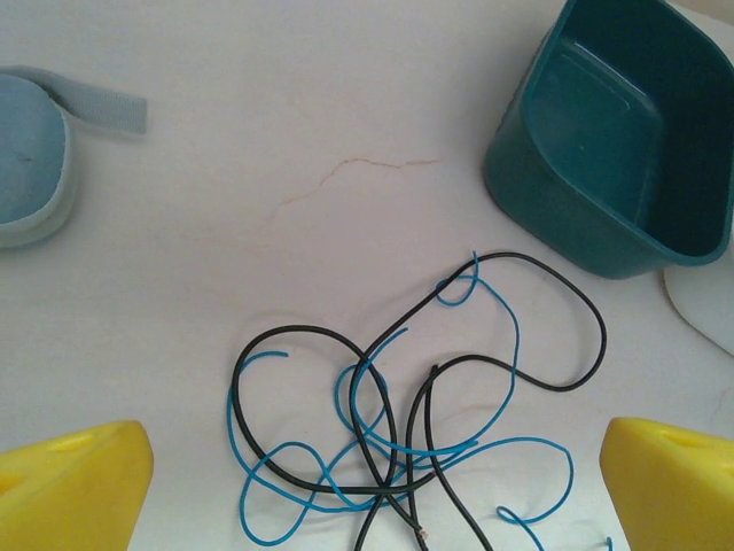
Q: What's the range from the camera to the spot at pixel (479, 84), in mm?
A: 354
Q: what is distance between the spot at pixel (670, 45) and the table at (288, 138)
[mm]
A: 342
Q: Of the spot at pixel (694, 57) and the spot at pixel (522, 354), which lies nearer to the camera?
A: spot at pixel (522, 354)
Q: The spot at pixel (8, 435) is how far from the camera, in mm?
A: 183
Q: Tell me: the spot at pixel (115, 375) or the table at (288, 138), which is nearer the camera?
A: spot at pixel (115, 375)
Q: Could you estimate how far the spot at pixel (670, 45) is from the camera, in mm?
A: 381
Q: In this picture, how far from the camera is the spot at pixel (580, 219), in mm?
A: 272
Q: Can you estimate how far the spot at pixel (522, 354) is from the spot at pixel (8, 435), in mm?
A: 263
